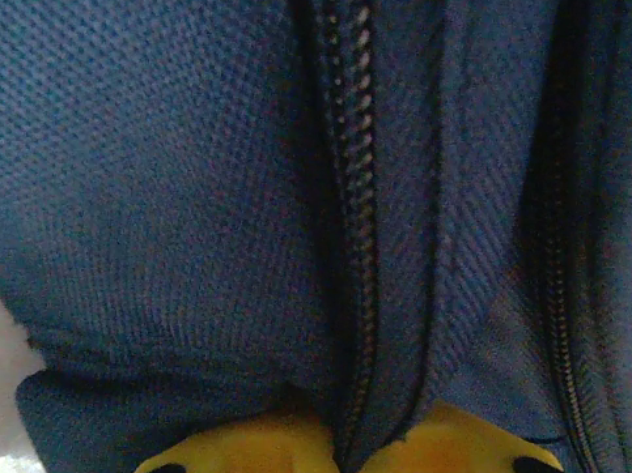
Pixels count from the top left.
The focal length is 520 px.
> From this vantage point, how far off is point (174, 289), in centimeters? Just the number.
6.6
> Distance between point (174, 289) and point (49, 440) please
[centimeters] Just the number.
3.3
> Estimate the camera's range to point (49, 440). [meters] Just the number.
0.077
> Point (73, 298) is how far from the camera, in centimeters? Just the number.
7.0
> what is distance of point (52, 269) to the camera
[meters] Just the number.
0.067
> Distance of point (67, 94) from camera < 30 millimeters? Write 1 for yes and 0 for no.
0
